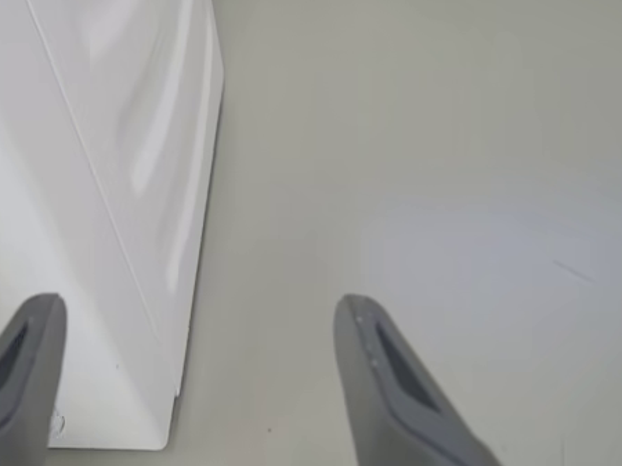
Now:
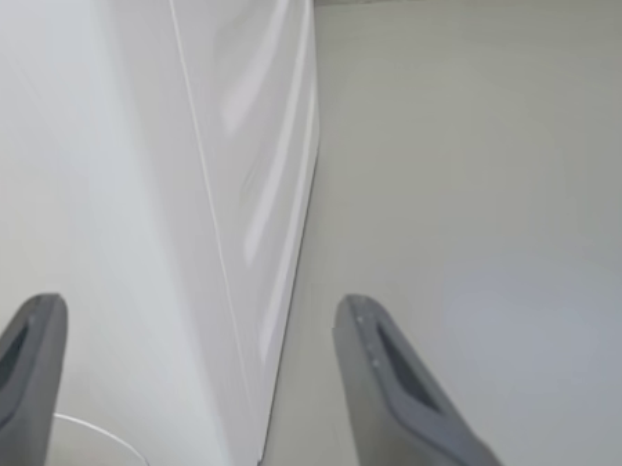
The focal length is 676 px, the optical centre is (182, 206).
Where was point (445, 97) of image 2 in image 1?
[347, 25]
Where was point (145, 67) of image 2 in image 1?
out of view
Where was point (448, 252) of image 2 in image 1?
[354, 174]
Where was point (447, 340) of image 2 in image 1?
[355, 259]
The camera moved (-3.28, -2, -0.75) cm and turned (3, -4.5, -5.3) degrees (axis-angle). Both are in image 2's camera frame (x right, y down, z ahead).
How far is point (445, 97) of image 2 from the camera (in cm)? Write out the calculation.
Match in image 1: (347, 25)
Lens distortion: small
Corrected for the turn = (347, 25) rotated by (-3, 4.5, 5.3) degrees = (417, 77)
Parallax in x = 417 - 445 = -28 px
Pixels from centre = 417 - 182 = 235 px
Depth = (focal length × move right - pixels from centre × move ahead) / parallax = (676 × (-3.28) - 235 × (-0.75)) / (-28) = (-2217.28 - (-176.25)) / (-28) = -2041.03 / (-28) = 72.9 cm
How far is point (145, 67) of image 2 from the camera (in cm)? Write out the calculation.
Match in image 1: out of view, so can't triangulate
Depth ≈ 23.4 cm
